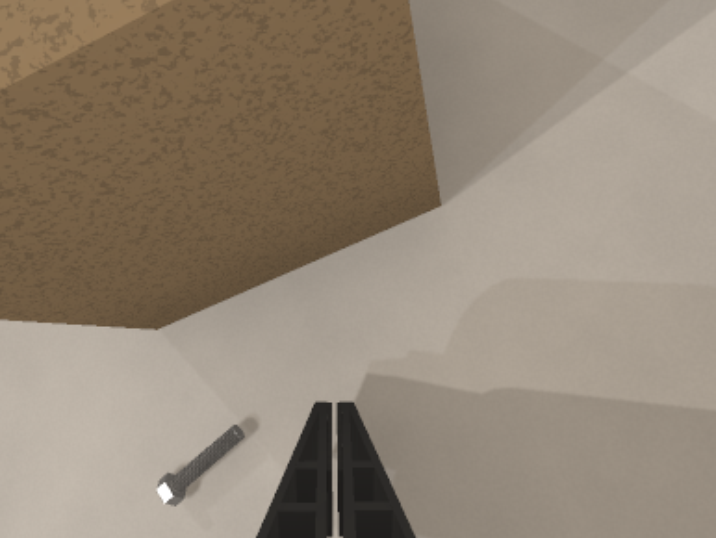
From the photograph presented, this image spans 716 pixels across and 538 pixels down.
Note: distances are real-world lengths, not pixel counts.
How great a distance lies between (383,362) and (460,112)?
6.3 cm

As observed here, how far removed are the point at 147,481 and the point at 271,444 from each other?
1.29 inches

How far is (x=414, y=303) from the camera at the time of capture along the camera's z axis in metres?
0.128

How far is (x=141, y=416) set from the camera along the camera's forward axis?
5.37 inches

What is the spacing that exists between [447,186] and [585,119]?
3.5 centimetres

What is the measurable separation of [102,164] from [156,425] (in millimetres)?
95

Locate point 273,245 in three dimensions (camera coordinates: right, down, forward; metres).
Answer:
(-0.017, -0.005, 0.109)

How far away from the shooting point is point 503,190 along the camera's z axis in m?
0.128

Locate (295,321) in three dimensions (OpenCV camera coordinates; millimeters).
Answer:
(-15, 13, 133)

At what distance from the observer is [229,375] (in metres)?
0.134

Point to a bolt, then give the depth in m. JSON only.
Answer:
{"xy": [197, 466], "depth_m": 0.127}

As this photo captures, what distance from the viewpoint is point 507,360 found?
12.3 centimetres

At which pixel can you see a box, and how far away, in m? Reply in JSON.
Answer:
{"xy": [128, 91], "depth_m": 0.049}

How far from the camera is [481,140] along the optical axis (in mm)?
130

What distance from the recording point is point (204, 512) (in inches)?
5.13

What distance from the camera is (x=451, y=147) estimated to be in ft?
0.431
